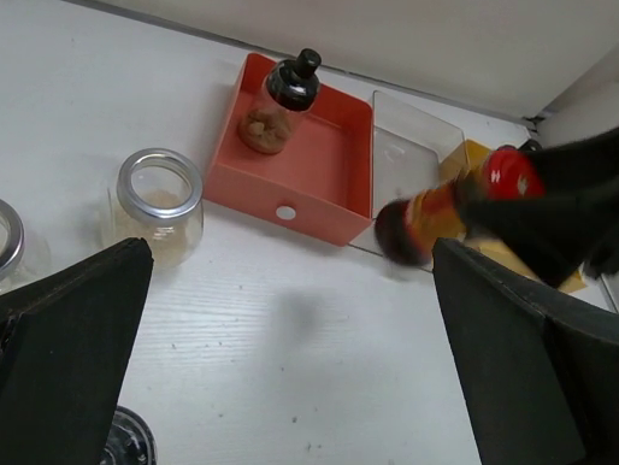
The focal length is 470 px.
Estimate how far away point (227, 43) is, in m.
0.661
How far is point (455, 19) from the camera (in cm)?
71.4
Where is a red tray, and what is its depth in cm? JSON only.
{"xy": [320, 177], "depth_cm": 60.3}
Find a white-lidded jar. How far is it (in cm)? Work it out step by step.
Position in the image: (154, 195)
Opposite edges: (112, 185), (203, 229)
Span in pixels = √((203 − 112)² + (229 − 185)²) = 101 px
Real span ≈ 8.4 cm
Depth = focal length × real span ÷ span in pixels = 470 × 8.4 ÷ 101 = 39.1 cm
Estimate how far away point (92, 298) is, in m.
0.108
